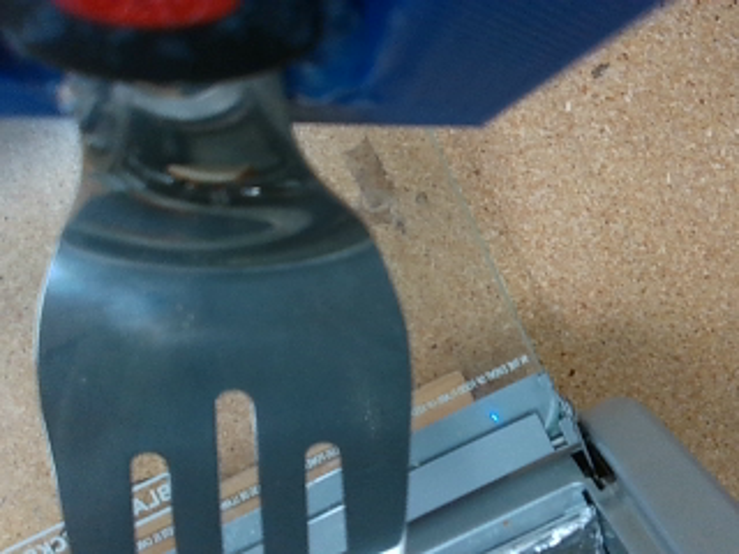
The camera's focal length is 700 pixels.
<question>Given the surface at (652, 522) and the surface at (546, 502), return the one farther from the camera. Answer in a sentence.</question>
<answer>Ranking the surface at (652, 522) and the surface at (546, 502) by depth, the farther comes out as the surface at (546, 502).</answer>
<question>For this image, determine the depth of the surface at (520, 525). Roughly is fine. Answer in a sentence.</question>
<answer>The z-distance from the camera to the surface at (520, 525) is 20 cm.</answer>
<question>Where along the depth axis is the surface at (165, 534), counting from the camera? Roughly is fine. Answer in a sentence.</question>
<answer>The picture puts the surface at (165, 534) at a depth of 22 cm.</answer>
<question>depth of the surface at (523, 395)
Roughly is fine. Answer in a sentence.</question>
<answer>From the lens, the surface at (523, 395) is about 21 cm away.</answer>
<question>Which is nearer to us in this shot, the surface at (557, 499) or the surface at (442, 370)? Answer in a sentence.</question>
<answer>Of the two, the surface at (557, 499) and the surface at (442, 370), the one nearest the camera is the surface at (557, 499).</answer>
